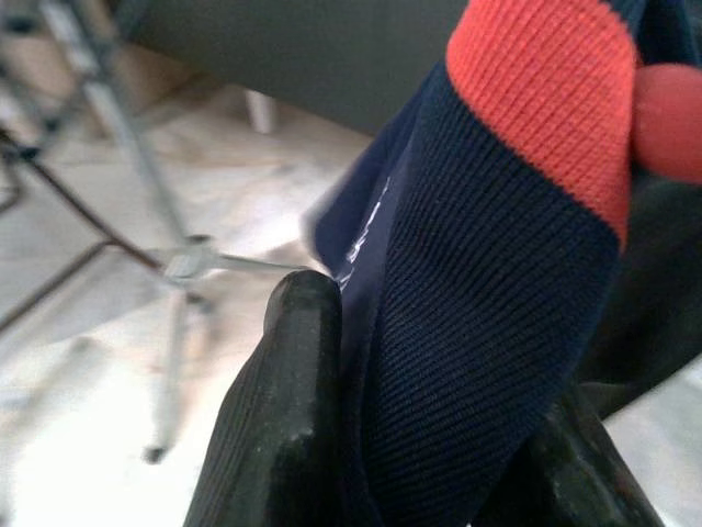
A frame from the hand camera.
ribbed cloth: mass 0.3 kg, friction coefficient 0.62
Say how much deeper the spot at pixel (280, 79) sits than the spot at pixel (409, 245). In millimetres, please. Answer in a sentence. The camera's distance to the spot at pixel (280, 79) is greater than its distance to the spot at pixel (409, 245) by 817 millimeters.
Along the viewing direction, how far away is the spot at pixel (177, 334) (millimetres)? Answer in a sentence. The spot at pixel (177, 334) is at a depth of 642 millimeters.
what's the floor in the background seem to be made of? it looks like pale stone or marble-like tile.
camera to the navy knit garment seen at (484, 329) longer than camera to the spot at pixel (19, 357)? no
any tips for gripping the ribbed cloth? pinch it gently, don't stretch it
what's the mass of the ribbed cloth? the ribbed cloth has a mass of 0.3 kg.
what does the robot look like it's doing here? holding up a piece of fabric
